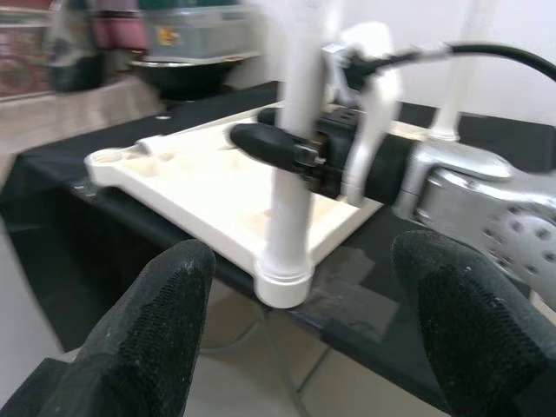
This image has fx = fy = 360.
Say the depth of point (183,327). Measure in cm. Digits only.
7.3
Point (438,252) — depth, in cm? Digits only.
8.2
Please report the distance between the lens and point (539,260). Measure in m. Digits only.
0.180
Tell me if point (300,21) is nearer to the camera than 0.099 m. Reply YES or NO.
NO
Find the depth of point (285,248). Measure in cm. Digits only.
31.1
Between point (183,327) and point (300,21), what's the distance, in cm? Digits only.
19.3
